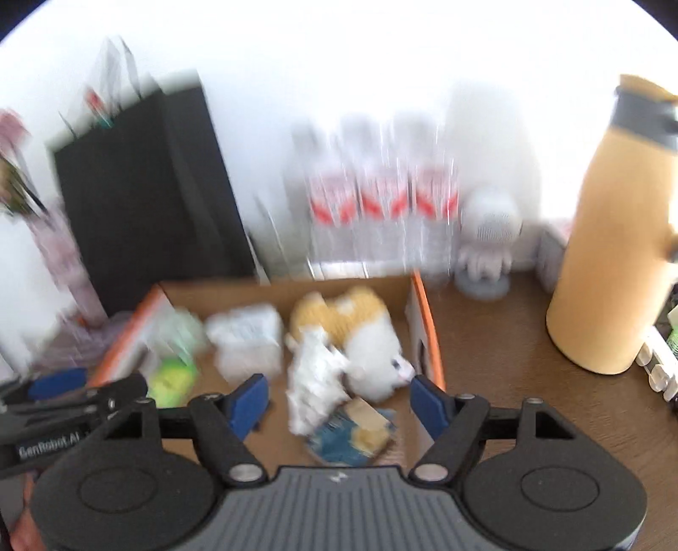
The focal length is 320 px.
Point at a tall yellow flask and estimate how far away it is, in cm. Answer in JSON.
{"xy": [608, 262], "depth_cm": 21.7}
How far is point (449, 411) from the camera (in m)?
0.092
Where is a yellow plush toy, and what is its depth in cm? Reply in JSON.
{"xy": [359, 307], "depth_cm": 31.8}
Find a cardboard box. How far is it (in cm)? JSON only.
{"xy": [274, 446], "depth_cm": 26.9}
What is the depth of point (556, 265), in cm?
36.5
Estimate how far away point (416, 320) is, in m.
0.319
